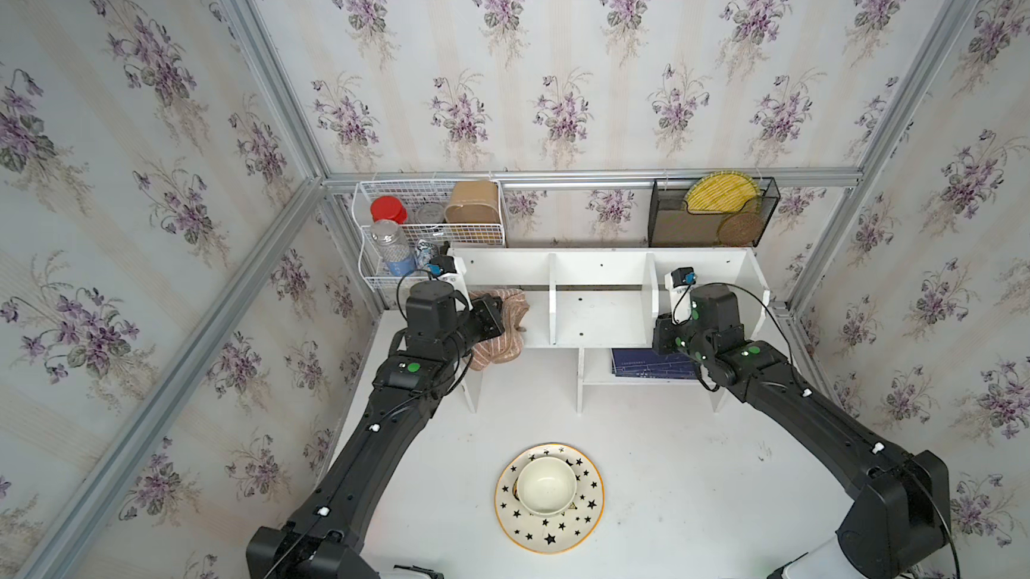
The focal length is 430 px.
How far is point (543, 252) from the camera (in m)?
0.826
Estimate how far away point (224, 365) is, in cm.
72.2
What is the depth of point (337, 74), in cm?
82.1
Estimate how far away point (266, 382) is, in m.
0.817
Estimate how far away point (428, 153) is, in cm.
94.8
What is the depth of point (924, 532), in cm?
45.1
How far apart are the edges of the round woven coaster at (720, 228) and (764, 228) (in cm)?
10.0
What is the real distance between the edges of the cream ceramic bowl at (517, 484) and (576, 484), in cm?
11.9
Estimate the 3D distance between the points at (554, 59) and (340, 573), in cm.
88.0
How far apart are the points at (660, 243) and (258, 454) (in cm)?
92.0
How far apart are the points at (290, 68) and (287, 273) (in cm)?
38.0
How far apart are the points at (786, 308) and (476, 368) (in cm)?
93.7
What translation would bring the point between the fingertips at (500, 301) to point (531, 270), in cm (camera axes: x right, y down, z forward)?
4.7, -7.2, 9.6
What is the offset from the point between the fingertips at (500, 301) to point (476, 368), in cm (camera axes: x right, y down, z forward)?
-4.5, 12.0, 1.6
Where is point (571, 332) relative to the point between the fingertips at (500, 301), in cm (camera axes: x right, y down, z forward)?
12.7, 5.4, 6.9
